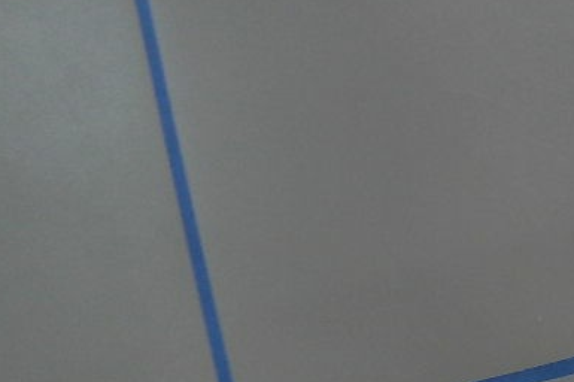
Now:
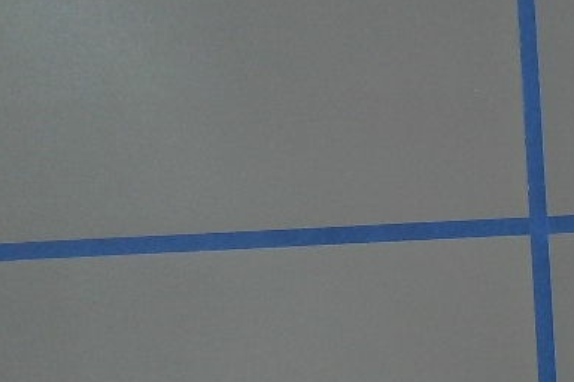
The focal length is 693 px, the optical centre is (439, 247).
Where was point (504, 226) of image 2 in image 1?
out of view
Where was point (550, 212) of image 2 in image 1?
out of view
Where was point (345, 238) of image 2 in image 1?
out of view
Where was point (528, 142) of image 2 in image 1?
[221, 377]
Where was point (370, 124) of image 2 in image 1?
out of view
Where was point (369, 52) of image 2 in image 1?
[83, 326]
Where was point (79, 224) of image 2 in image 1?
out of view
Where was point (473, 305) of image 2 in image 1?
out of view
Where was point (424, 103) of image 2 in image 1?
[132, 360]
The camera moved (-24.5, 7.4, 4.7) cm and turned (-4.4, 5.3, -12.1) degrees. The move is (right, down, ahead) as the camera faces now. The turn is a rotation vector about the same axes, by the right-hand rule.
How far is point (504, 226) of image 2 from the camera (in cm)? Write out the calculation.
In image 1: out of view, so can't triangulate
Estimated depth ≈ 39.1 cm
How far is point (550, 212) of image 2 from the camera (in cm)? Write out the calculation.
In image 1: out of view, so can't triangulate
Estimated depth ≈ 39.1 cm
